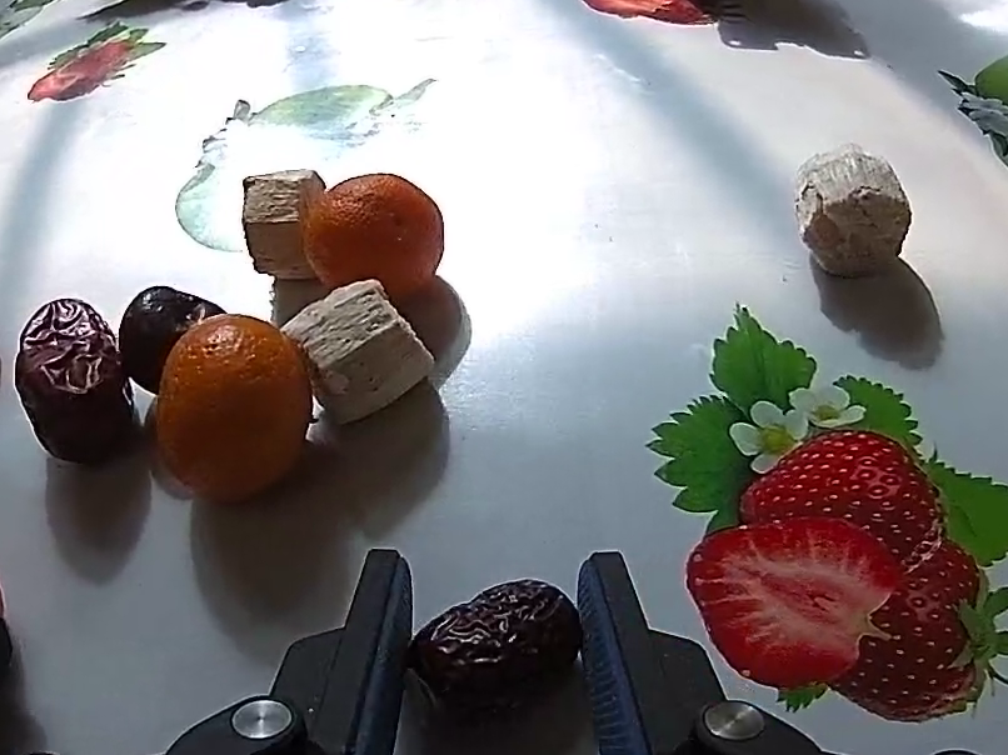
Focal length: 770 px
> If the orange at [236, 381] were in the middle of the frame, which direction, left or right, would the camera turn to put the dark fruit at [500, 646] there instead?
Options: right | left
right
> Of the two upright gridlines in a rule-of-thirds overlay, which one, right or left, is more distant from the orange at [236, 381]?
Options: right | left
right
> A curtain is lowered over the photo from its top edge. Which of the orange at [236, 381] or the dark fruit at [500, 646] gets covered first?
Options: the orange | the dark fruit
the orange
